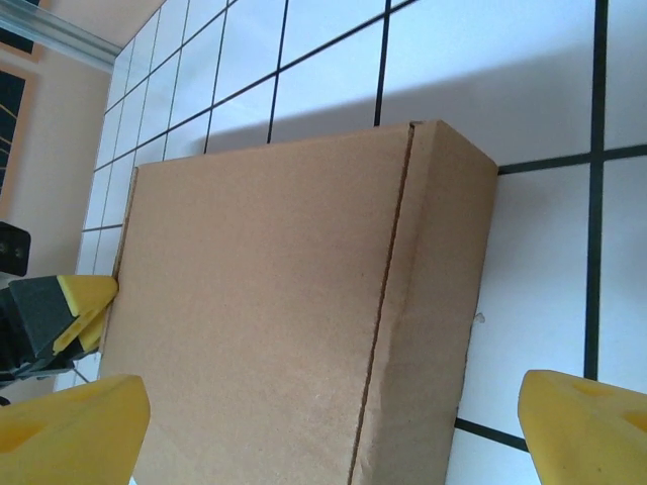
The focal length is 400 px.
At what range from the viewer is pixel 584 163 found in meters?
0.14

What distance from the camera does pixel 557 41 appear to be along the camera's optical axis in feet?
0.49

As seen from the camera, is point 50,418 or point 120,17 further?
point 120,17

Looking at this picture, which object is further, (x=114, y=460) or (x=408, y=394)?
(x=408, y=394)

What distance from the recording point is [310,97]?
0.26 meters

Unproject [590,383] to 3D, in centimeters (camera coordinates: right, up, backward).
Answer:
(5.5, -2.8, -8.1)

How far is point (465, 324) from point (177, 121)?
375mm

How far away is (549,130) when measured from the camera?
14.7cm

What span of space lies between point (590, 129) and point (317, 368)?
0.13m

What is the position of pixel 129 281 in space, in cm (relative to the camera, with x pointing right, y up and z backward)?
(-14.4, -2.6, -29.6)

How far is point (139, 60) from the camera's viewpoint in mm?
568

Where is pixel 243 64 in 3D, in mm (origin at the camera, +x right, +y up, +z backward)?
(-67, 152, -331)

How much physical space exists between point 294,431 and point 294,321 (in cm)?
4.0

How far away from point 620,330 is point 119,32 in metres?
0.80

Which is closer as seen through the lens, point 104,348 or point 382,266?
point 382,266

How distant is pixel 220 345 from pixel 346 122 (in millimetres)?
138

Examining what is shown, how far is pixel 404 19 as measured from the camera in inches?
8.17

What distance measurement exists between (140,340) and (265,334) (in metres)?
0.14

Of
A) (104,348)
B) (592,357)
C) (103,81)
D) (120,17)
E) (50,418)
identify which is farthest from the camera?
(103,81)

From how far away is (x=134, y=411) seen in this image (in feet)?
0.28

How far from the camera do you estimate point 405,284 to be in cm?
12.3

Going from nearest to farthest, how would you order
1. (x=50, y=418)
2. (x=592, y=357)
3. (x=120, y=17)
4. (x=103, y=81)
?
(x=50, y=418)
(x=592, y=357)
(x=120, y=17)
(x=103, y=81)

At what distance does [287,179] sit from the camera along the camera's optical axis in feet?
0.56
